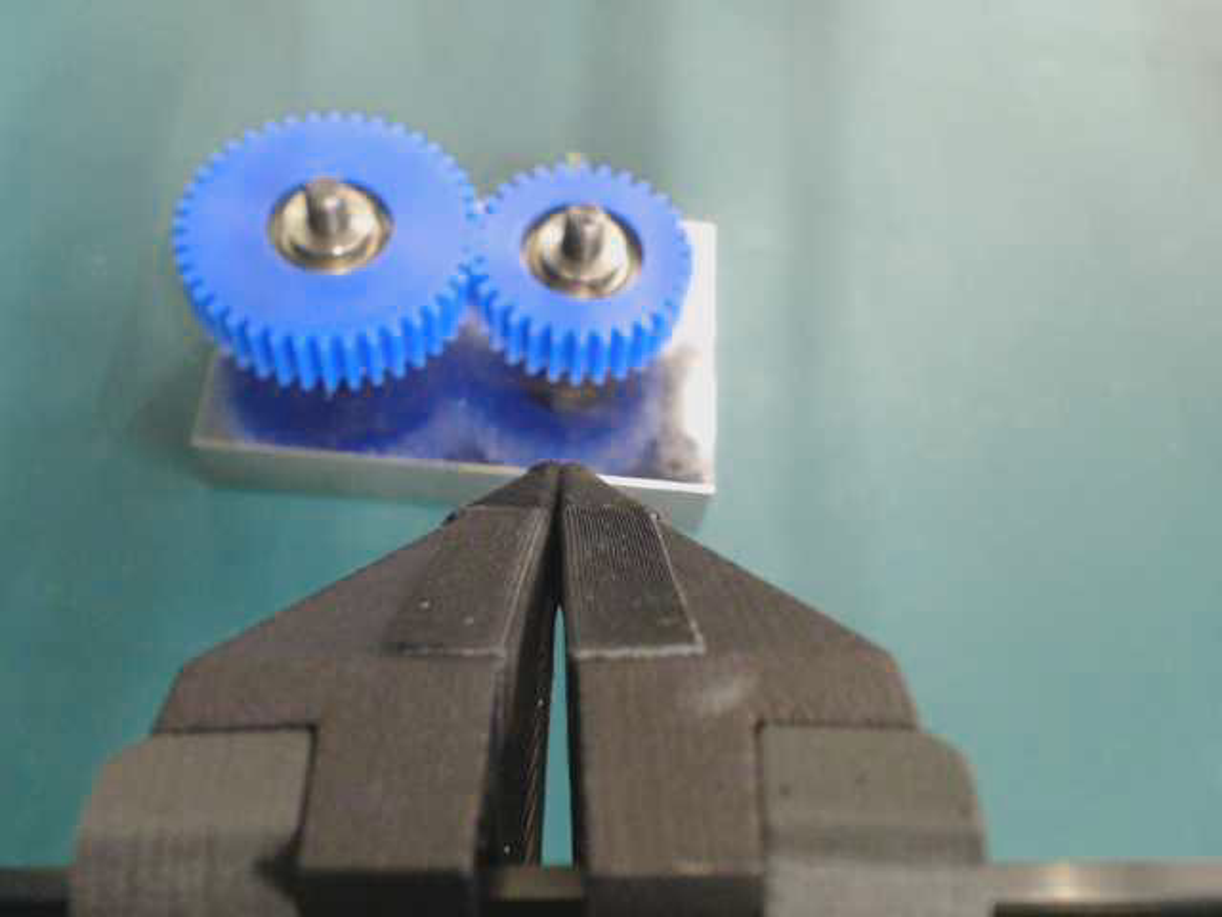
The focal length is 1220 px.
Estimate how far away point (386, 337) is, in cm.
31.2
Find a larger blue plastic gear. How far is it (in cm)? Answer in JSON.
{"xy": [321, 247], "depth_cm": 31.9}
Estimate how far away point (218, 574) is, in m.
0.34
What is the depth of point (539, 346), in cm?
31.6
